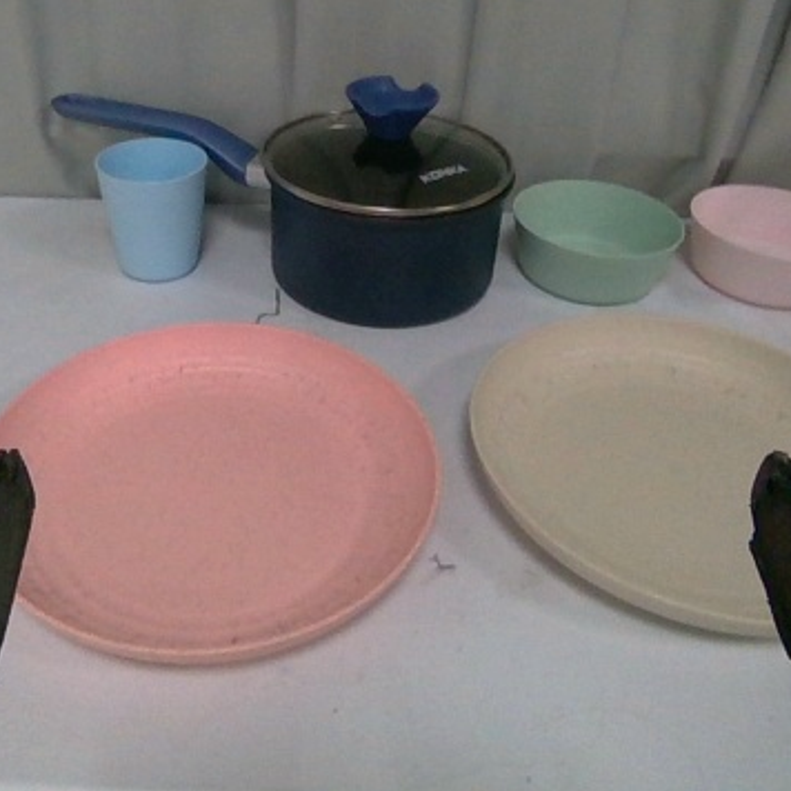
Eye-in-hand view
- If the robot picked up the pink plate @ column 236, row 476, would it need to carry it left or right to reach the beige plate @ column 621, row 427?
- Right.
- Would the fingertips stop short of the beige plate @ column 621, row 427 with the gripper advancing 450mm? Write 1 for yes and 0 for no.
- 0
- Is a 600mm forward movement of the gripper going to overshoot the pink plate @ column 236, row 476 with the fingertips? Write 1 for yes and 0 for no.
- 1
